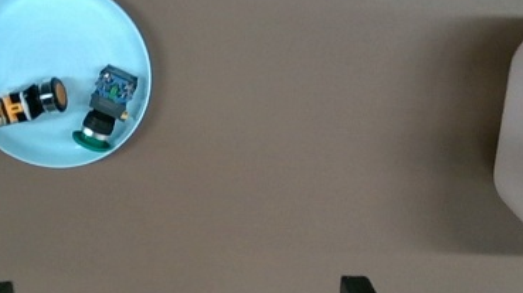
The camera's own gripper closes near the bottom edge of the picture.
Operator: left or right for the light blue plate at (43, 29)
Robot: Left, I think.
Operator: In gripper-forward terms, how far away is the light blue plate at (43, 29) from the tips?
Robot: Approx. 370mm.
